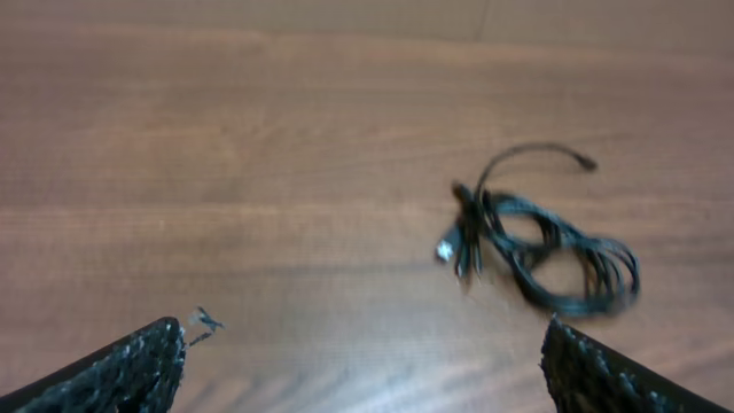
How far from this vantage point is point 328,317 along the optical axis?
0.297 meters

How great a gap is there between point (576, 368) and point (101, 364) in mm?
95

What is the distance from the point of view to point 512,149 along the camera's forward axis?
1.517 ft

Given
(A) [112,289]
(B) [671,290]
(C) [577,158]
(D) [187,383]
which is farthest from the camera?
(C) [577,158]

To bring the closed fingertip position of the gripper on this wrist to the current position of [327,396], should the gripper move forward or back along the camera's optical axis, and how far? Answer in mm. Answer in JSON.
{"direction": "forward", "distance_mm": 164}

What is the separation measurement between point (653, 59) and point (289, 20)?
2.170ft

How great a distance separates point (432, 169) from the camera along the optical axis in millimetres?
423

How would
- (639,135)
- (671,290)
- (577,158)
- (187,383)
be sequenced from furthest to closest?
(639,135)
(577,158)
(671,290)
(187,383)

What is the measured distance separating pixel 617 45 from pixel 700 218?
1.421 ft

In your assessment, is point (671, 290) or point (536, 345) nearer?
point (536, 345)

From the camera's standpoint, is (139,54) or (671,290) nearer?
(671,290)

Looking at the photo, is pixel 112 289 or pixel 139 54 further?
pixel 139 54

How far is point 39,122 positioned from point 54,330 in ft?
0.879

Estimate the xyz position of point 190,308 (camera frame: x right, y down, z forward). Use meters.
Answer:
(-0.139, 0.079, 0.290)

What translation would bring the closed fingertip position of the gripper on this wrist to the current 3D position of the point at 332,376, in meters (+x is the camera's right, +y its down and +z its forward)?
(-0.025, 0.089, 0.173)

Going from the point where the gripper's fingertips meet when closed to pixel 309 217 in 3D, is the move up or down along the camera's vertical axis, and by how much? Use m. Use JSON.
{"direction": "up", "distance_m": 0.024}

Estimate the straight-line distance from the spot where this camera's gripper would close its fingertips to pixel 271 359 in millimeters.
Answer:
205

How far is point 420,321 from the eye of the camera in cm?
30.2

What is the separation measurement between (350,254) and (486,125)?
0.275 m

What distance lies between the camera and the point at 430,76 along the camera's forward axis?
558 millimetres

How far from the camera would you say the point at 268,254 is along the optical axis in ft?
1.080

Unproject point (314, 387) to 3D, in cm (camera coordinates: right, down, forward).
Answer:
(-3.8, 12.7, 26.2)

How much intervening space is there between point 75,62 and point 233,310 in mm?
438

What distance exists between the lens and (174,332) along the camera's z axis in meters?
0.092

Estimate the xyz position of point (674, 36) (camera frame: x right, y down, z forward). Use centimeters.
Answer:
(57.6, -32.1, 69.3)

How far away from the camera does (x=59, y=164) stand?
0.372 meters

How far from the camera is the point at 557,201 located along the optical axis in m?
0.411
